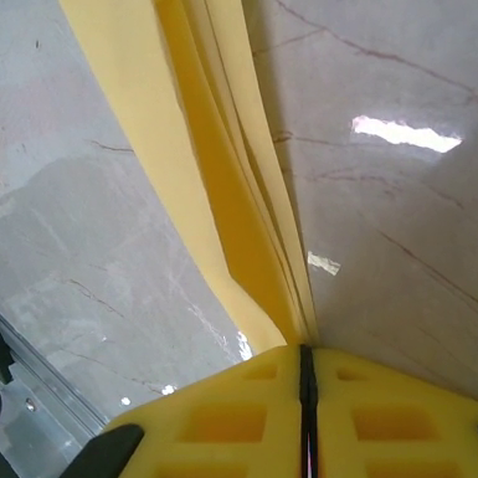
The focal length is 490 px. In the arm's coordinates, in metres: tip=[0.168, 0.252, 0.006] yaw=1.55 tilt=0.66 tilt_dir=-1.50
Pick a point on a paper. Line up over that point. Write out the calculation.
Paper: at (165, 75)
Spot straight below the gripper: (313, 368)
Error right in the picture ≈ -0.023 m
Error up in the picture ≈ 0.056 m
Picture right, in the arm's axes = (cos(yaw), sin(yaw)) = (cos(1.55), sin(1.55)) = (0.021, 1.000)
Picture up, in the arm's axes = (-sin(yaw), cos(yaw)) = (-1.000, 0.021)
Move = error right · picture right + error up · picture up = -0.023 · (0.021, 1.000) + 0.056 · (-1.000, 0.021) = (-0.056, -0.022) m
New position = tip + move = (0.168, 0.252) + (-0.056, -0.022) = (0.112, 0.230) m
Distance to move = √((-0.056)² + (-0.022)²) = 0.060 m
Lined up to begin with (within 0.02 m)? 0.060 ≥ 0.02, so no
